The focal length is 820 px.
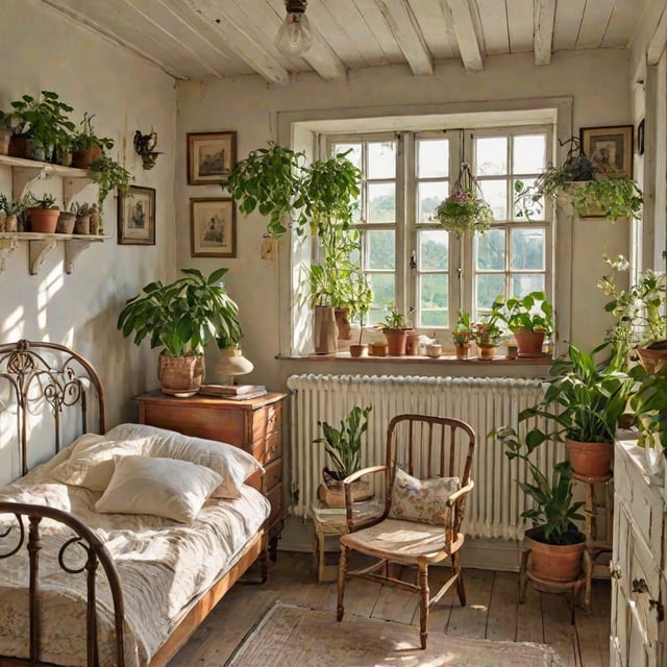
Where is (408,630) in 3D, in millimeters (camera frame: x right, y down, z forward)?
(344, 1368, 3760)

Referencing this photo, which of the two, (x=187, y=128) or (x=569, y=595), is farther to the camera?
(x=187, y=128)

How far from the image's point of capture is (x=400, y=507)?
13.2 feet

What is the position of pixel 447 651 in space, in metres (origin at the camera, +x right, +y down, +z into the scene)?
(0.50, 1.39, 3.56)

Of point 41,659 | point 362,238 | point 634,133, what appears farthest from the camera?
point 362,238

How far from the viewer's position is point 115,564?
2.66 metres

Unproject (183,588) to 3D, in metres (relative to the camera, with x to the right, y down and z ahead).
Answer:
(-0.55, 0.94, 3.01)

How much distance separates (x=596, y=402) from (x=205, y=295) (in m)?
2.05

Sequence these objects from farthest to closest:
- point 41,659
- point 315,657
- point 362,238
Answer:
point 362,238
point 315,657
point 41,659

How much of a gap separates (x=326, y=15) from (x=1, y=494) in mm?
2525

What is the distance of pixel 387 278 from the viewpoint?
4.93 m

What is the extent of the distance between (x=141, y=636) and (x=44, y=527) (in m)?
0.82

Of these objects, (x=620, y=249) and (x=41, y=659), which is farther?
(x=620, y=249)

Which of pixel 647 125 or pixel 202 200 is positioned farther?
pixel 202 200

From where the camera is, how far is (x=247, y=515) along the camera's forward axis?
148 inches

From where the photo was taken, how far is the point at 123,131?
4.33 m

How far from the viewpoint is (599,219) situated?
14.1ft

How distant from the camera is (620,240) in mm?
4281

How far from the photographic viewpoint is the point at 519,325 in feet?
14.7

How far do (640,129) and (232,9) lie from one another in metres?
2.01

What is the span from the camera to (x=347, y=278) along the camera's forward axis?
4938 mm

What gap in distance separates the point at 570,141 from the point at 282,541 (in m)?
2.77

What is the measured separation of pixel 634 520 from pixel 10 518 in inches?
91.8
